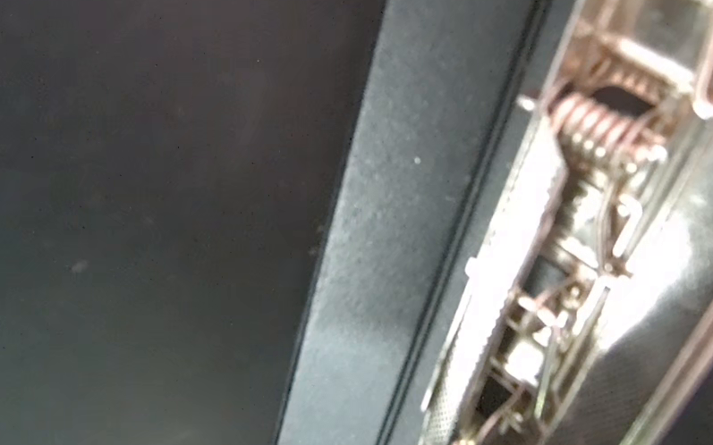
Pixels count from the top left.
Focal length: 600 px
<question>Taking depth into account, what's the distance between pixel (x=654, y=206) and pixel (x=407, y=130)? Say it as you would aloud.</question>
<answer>forty millimetres</answer>
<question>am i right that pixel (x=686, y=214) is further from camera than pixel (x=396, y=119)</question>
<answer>no</answer>
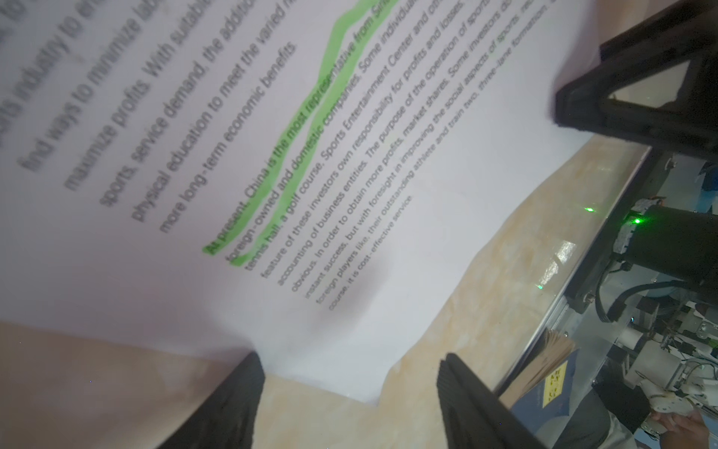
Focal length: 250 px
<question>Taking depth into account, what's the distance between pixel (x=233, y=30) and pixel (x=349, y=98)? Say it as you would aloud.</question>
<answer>thirty-five millimetres</answer>
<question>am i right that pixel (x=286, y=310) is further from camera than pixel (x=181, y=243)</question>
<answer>yes</answer>
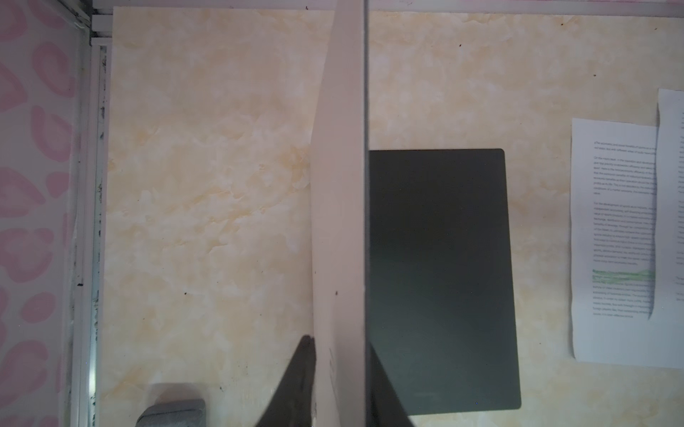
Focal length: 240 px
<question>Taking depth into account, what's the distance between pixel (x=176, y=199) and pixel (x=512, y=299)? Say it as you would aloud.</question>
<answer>four hundred thirty-six millimetres</answer>
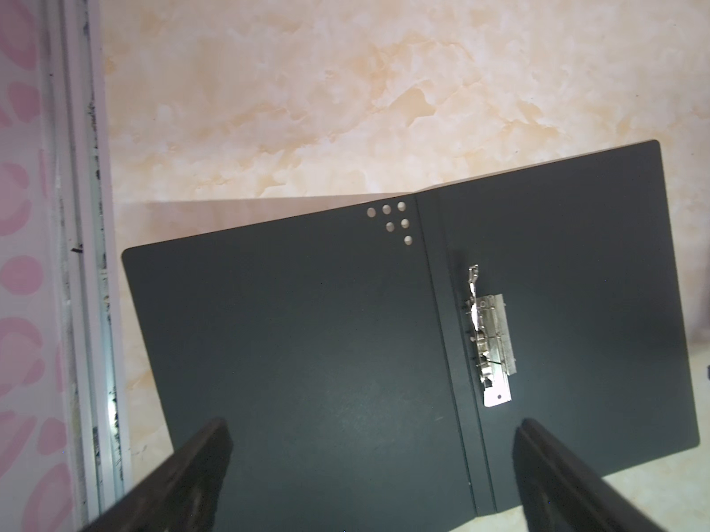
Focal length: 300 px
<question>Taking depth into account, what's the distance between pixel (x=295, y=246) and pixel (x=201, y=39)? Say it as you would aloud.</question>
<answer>one hundred eighty-five millimetres</answer>
